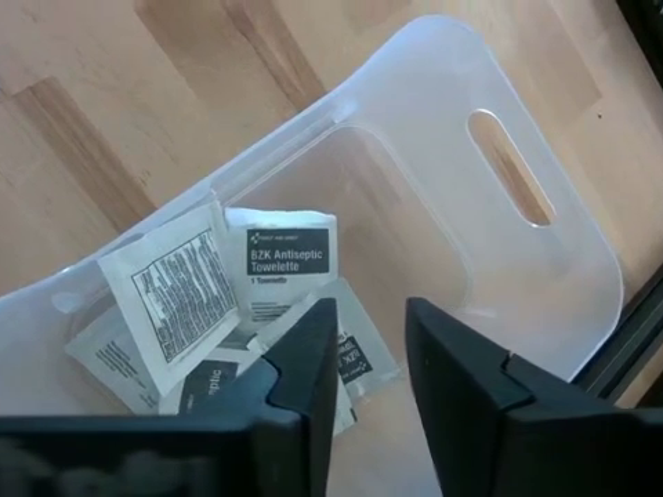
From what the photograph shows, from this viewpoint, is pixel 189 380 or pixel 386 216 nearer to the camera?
pixel 189 380

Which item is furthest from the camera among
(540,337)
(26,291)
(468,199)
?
(468,199)

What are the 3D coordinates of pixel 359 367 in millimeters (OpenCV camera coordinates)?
(13, 54, 206)

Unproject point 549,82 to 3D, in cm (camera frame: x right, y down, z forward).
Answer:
(13.3, -10.2, 27.0)

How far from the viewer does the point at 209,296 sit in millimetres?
178

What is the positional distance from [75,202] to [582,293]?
8.38 inches

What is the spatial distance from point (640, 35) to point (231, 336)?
0.322 metres

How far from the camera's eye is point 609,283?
174mm

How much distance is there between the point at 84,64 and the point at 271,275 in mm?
120

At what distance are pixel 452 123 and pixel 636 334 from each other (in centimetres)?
17.7

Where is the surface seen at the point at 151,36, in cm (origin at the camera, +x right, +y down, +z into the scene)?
(-8.0, -9.4, 20.0)

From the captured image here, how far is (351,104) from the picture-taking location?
0.744ft

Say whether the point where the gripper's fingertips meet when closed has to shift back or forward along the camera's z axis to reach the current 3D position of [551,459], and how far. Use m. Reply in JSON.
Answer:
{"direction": "back", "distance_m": 0.059}

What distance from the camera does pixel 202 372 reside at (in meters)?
0.181

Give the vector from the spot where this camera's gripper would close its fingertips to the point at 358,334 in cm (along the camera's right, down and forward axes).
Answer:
(0.0, 2.1, 9.5)

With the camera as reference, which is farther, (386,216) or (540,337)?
(386,216)

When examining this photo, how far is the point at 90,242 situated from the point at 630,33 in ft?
1.146

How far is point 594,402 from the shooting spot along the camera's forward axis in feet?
0.201

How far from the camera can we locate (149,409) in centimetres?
18.7

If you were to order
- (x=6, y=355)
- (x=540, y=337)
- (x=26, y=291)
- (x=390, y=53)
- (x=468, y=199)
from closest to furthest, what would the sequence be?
(x=26, y=291)
(x=390, y=53)
(x=6, y=355)
(x=540, y=337)
(x=468, y=199)

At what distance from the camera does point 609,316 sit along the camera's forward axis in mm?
173

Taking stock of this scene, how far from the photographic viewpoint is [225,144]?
0.208 meters

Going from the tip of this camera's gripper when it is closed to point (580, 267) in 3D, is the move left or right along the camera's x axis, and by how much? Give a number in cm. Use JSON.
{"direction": "right", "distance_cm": 8.9}

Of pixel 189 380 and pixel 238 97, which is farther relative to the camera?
pixel 238 97

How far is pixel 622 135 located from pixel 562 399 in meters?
0.293

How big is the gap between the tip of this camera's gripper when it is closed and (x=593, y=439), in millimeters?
67

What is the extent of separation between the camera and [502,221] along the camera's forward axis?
20.8cm
